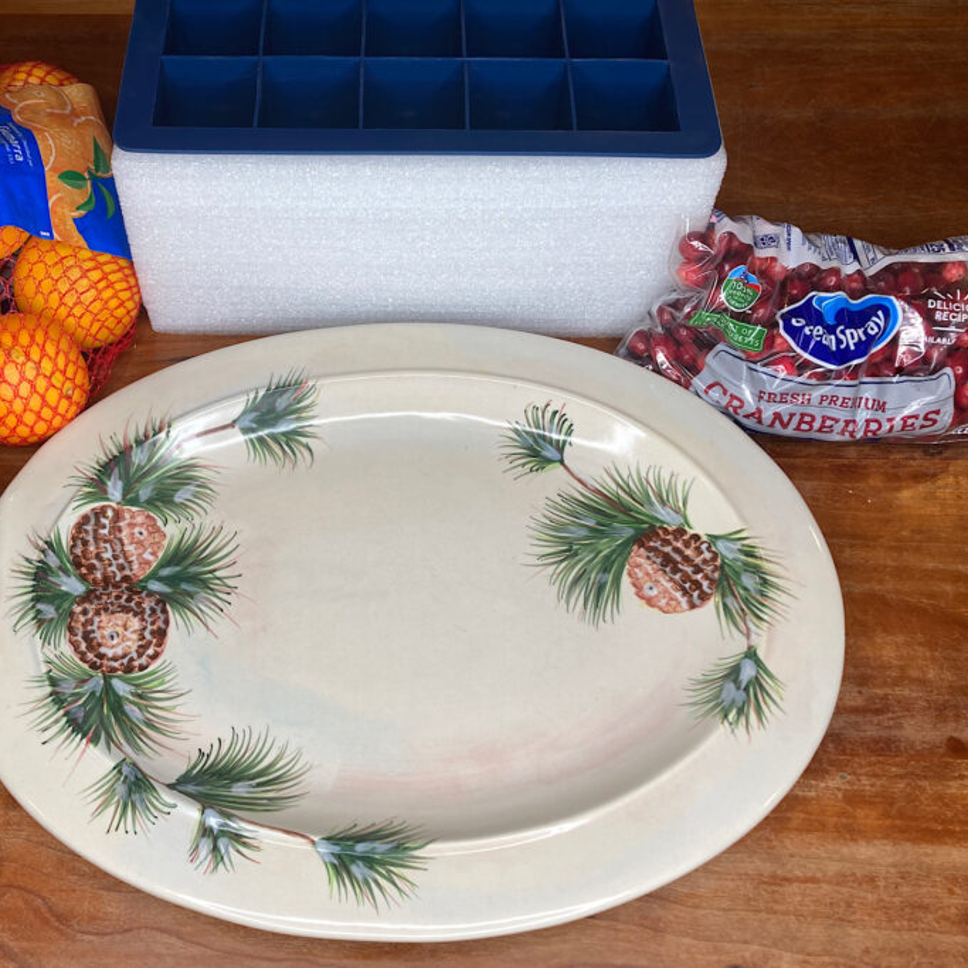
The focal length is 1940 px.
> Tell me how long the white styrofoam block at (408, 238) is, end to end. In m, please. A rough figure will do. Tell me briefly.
Around 0.29 metres long.
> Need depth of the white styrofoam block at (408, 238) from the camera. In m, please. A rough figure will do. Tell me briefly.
I'd estimate 1.00 metres.
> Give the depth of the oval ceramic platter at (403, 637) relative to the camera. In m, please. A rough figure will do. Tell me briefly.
0.96 metres or so.
